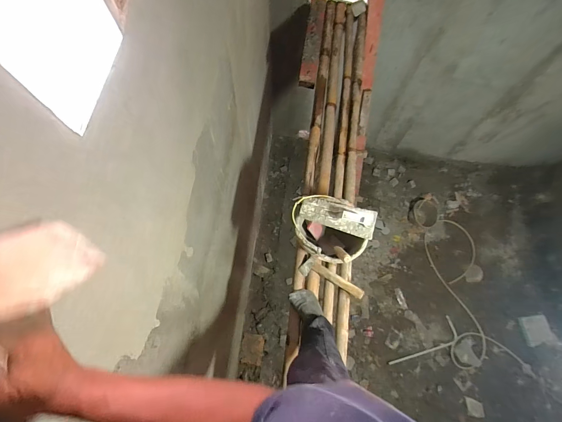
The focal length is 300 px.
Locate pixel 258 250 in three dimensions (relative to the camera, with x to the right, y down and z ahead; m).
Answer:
(-0.194, 0.346, 2.581)

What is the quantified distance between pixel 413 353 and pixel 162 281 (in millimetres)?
2247

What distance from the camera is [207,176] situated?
3.152 ft

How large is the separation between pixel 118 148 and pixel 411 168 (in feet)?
8.42

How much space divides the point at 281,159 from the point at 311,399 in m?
2.55

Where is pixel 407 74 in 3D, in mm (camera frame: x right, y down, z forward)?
(844, -914, 1975)

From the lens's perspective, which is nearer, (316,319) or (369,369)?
(316,319)

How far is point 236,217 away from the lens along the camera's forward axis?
181.6 cm

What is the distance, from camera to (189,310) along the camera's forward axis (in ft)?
3.03

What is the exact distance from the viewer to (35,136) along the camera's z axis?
1.069ft

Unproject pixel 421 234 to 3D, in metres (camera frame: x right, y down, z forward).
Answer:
(1.198, 0.201, 2.513)

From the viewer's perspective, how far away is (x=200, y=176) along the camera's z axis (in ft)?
2.92

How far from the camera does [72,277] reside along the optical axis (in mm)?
322

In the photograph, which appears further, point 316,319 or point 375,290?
point 375,290

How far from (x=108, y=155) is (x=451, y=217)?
100.16 inches

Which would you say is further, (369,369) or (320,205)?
(369,369)

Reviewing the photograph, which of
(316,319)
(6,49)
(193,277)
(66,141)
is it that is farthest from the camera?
(316,319)

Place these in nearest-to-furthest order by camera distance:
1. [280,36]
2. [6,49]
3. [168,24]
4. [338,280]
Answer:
[6,49], [168,24], [338,280], [280,36]

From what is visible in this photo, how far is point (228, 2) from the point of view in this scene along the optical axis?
0.97 metres

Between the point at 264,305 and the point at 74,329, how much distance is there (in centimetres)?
214.9

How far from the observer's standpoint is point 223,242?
1.30 m

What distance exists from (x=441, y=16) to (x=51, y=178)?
1.99 metres

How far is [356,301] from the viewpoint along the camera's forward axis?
7.602 feet
